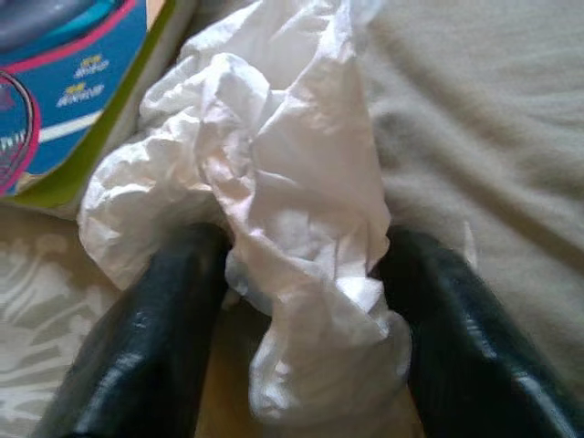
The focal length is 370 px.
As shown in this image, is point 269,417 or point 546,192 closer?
point 269,417

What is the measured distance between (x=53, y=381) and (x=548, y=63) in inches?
6.47

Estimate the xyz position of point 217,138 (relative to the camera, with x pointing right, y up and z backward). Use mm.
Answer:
(-16, 17, -77)

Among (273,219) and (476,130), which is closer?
(273,219)

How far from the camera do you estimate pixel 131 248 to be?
3.62 inches

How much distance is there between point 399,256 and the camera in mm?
86

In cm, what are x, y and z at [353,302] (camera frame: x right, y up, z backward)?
(1.1, -1.6, -7.0)

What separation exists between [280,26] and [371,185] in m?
0.05

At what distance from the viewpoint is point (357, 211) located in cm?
8.0

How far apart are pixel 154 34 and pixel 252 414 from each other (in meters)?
0.11

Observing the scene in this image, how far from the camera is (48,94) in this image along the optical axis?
10.5 centimetres

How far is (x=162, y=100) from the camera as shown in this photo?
0.10 metres

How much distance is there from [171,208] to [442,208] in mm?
68

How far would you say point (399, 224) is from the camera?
0.09 meters

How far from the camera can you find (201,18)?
122 mm

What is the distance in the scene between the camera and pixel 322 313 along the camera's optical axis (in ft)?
0.22

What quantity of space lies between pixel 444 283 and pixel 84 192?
9.0 centimetres

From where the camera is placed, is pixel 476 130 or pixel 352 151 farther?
pixel 476 130

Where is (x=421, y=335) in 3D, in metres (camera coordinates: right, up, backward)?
(0.025, -0.023, -0.072)

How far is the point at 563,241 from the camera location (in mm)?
86
